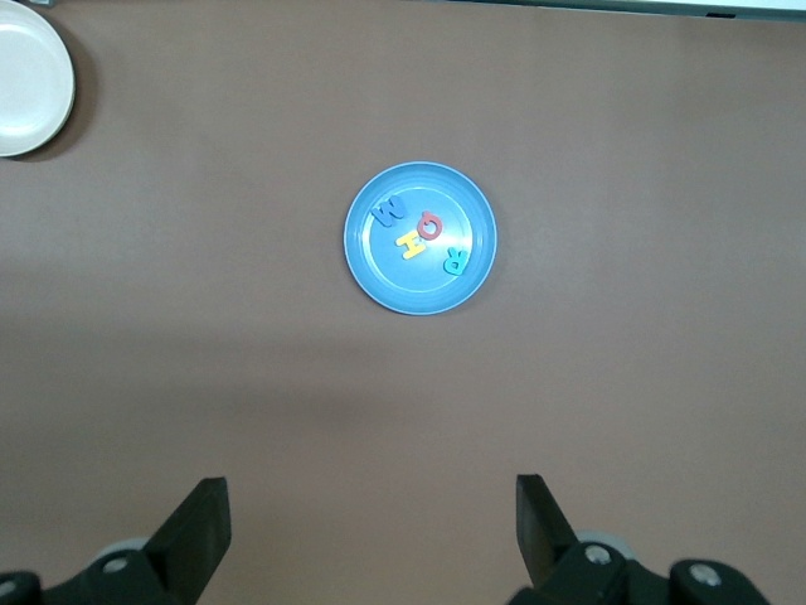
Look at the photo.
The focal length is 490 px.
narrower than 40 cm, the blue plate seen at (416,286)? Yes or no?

yes

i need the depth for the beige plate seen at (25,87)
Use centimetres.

approximately 65.0 cm

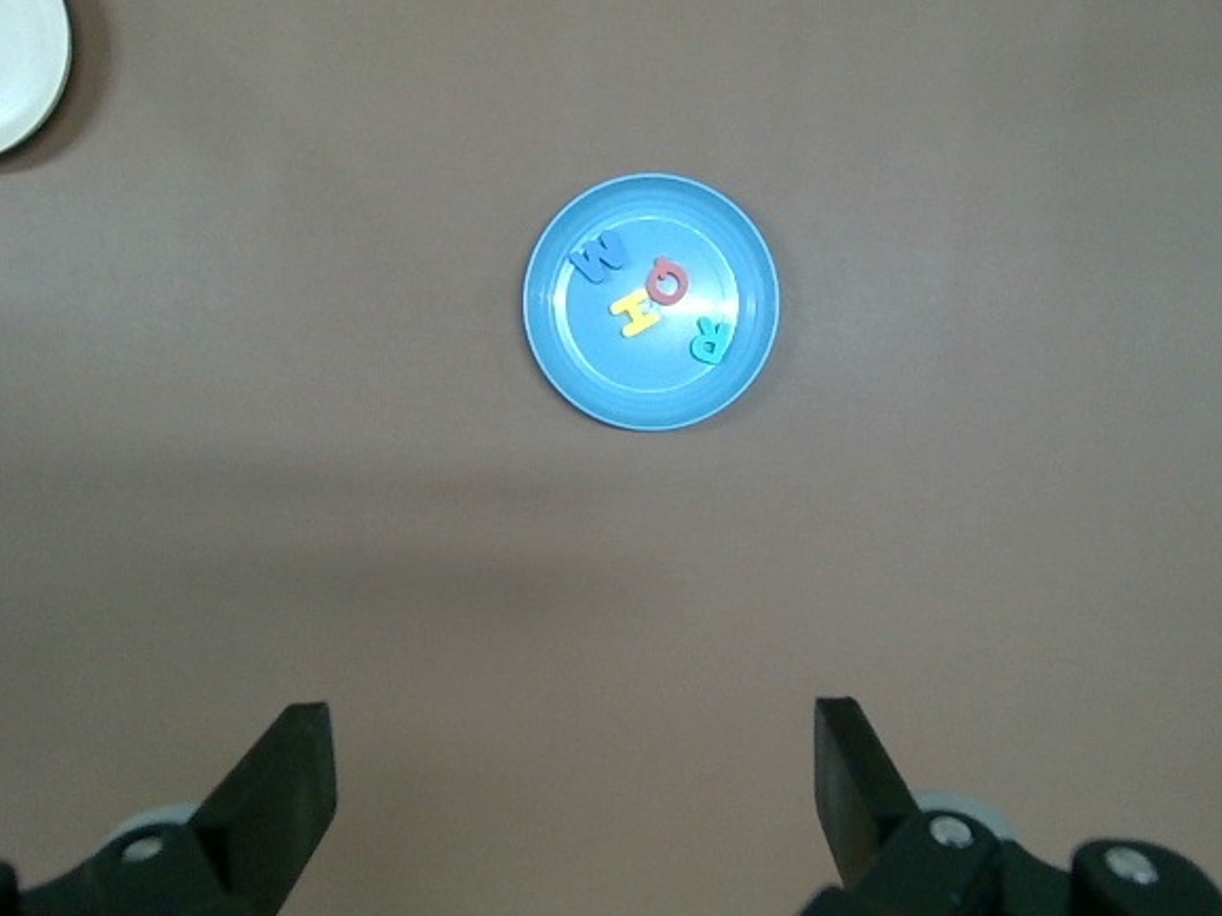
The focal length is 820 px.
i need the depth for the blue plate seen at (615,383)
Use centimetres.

approximately 65.5 cm

